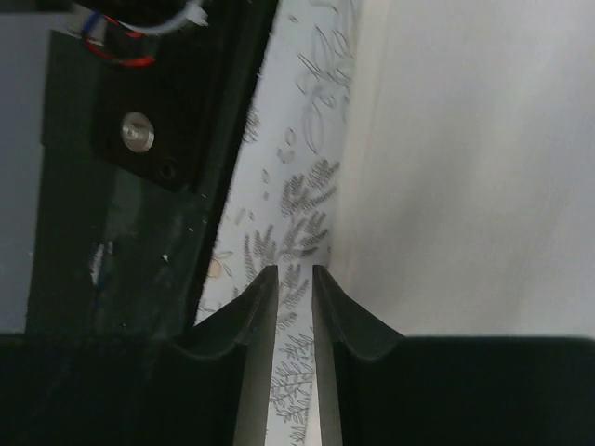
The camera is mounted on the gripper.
1. I'm trying to figure out if the surface at 575,425 or the surface at 336,141 is closer to the camera. Which?
surface at 575,425
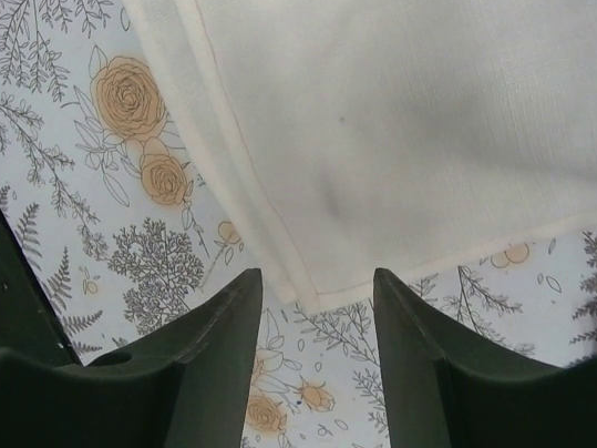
2. I'm trying to figure out if the surface at 338,92 or the surface at 107,317 is closer to the camera. Which?
surface at 338,92
